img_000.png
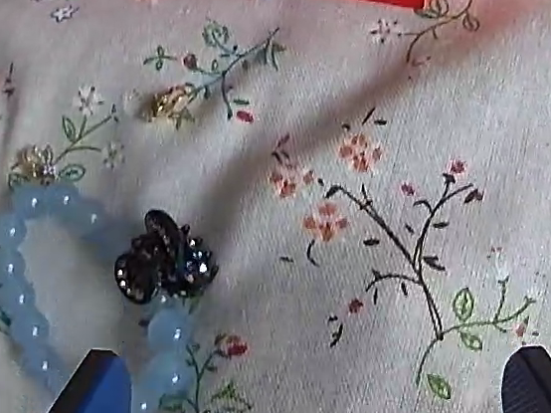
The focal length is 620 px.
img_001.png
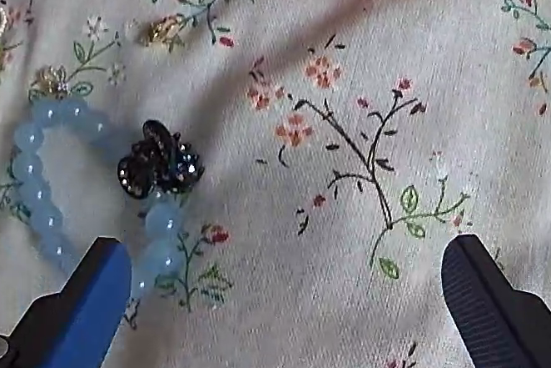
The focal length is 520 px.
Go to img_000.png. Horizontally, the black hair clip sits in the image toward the left.
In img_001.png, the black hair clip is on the left.
